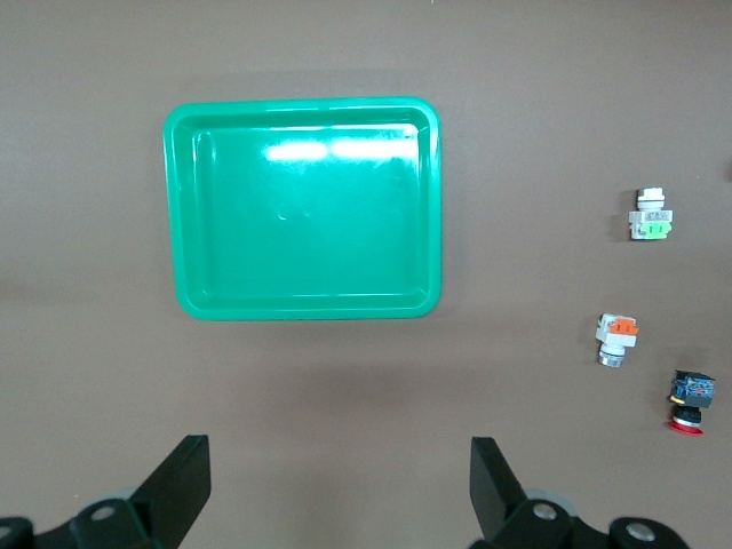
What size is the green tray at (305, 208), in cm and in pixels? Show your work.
Physical size ≈ 32.9 cm
Edge pixels: (170, 213), (441, 206)
Size in the image = √((441 - 170)² + (213 - 206)²) = 271 px
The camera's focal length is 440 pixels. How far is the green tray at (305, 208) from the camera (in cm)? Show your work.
Distance = focal length × physical size / size in the image = 440 × 32.9 / 271 = 53.4 cm
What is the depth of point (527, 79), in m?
0.534
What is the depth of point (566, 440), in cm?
60.0
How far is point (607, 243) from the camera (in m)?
0.561
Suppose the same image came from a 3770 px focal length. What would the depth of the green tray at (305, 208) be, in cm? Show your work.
Distance = focal length × physical size / size in the image = 3770 × 32.9 / 271 = 457.7 cm
